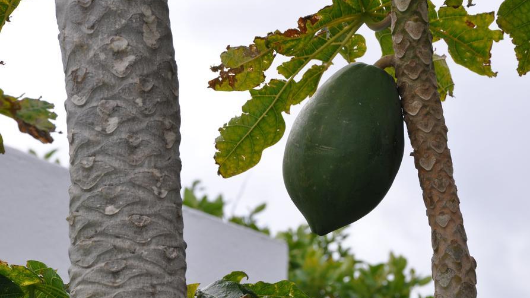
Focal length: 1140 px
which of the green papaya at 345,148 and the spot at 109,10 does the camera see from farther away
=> The green papaya at 345,148 sits farther back.
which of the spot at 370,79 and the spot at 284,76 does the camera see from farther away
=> The spot at 284,76 sits farther back.
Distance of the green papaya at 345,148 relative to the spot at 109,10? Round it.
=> Just about 36 cm.
